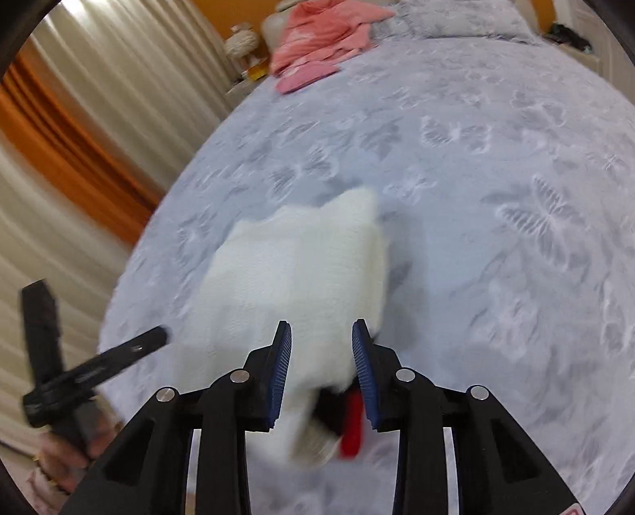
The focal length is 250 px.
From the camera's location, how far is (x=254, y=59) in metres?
1.53

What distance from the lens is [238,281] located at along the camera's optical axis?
10.14 inches

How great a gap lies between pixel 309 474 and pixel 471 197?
362 mm

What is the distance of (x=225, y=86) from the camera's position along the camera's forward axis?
1609 mm

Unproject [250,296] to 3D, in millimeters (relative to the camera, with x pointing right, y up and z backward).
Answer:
(-67, -38, -242)

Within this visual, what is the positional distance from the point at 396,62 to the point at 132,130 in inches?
53.54

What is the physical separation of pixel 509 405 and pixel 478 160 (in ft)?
1.03

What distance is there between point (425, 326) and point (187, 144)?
5.588ft

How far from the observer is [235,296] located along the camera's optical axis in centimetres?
24.9

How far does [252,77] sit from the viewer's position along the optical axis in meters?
1.46

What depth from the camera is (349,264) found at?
212 millimetres

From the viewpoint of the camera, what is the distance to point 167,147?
1240 millimetres

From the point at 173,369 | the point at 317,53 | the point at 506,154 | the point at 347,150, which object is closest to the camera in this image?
the point at 506,154

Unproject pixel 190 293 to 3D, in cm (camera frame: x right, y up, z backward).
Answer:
(-21.5, -5.9, -38.6)

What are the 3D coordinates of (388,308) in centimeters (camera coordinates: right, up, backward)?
(7.1, -5.1, -24.2)

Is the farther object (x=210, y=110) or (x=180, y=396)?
(x=210, y=110)

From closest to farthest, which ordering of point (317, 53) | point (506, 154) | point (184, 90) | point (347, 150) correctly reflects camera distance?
point (506, 154)
point (347, 150)
point (317, 53)
point (184, 90)

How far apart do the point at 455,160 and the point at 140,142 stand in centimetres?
152.4

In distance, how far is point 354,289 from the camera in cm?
20.0

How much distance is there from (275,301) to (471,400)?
0.621ft

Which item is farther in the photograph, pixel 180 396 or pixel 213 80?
pixel 213 80

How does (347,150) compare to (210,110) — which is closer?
(347,150)

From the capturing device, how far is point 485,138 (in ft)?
1.00
